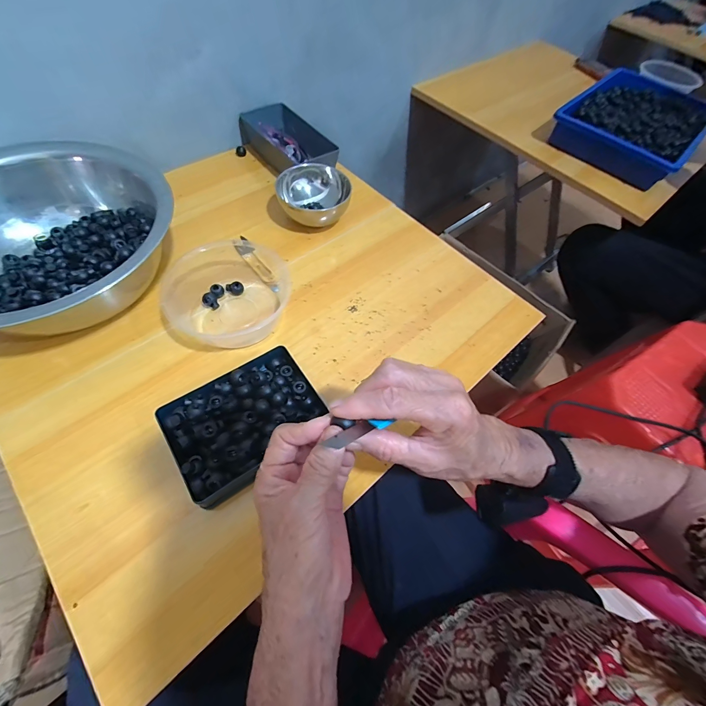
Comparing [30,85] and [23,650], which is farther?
[30,85]

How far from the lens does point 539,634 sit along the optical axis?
292mm

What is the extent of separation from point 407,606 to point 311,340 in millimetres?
327

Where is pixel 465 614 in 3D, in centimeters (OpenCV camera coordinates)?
(11.0, 25.7, 32.4)

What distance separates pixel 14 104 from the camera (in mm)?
398

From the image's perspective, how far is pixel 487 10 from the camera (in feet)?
2.564

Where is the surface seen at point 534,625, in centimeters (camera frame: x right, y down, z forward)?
(16.4, 24.6, 29.8)

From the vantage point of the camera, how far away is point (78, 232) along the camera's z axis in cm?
44.6

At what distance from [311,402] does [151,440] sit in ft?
0.558

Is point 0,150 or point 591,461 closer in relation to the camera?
point 591,461

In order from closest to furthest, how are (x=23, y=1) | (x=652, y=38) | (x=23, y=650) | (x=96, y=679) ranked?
(x=96, y=679) → (x=23, y=650) → (x=23, y=1) → (x=652, y=38)

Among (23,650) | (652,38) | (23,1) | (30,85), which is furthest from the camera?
(652,38)

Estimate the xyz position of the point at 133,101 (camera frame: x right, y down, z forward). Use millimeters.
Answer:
(-310, -356, 467)

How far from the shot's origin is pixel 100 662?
9.83 inches

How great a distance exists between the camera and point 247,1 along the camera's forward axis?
18.34 inches

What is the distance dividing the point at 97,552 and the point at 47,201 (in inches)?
16.19

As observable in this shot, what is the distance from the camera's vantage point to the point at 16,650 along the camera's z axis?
0.291 metres

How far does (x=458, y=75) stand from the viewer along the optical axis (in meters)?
0.960

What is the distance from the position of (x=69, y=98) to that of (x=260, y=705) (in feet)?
2.176

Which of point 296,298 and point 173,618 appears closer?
point 173,618

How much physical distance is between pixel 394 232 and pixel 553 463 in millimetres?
400

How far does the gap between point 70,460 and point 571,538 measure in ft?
1.671

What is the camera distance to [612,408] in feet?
1.459
